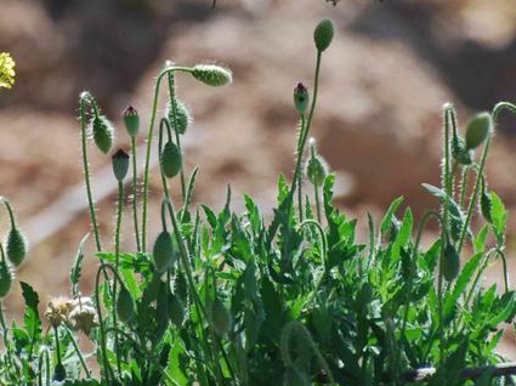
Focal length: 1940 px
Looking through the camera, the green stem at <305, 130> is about 115.3 centimeters away.
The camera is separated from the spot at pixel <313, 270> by 117.9 centimeters.
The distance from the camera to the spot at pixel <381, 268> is 117.4 centimeters.
